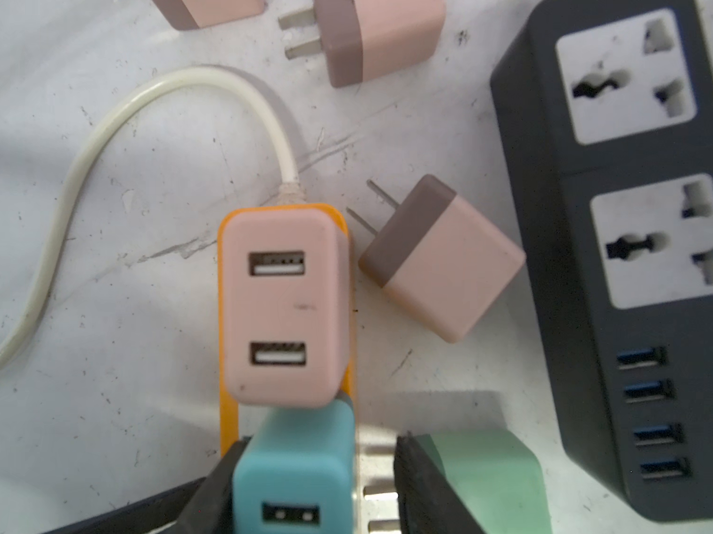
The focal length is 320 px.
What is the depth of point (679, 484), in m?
0.094
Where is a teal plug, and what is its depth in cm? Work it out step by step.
Pixel: (293, 477)
Edges: (233, 480), (354, 480)
Apparent size = 354 − 233 = 121 px
True size ≈ 2.6 cm
Distance from the camera = focal length × true size / apparent size = 320 × 2.6 / 121 = 6.9 cm
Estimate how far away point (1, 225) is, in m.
0.170
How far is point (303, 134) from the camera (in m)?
0.146
